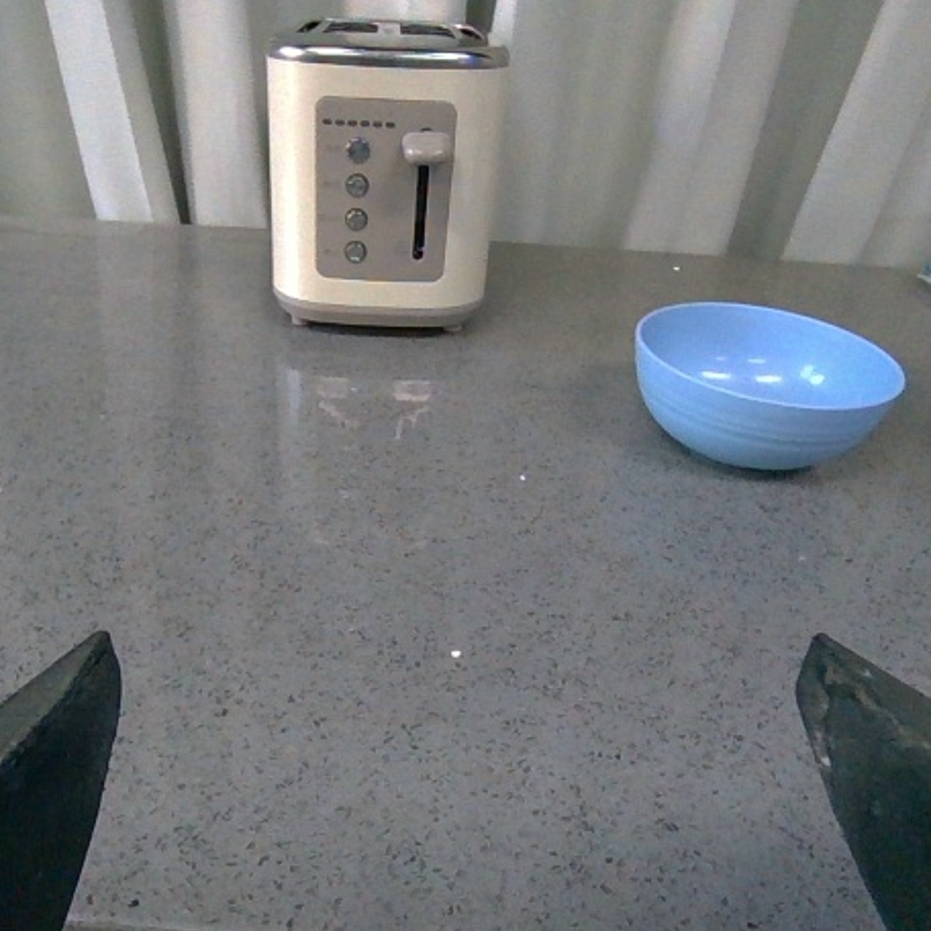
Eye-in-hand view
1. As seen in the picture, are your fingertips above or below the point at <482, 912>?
Above
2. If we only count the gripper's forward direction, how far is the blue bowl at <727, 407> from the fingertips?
277 mm
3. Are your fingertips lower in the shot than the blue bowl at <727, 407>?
Yes
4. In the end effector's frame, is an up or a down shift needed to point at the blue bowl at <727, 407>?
Down
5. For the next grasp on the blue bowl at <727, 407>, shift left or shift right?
Right
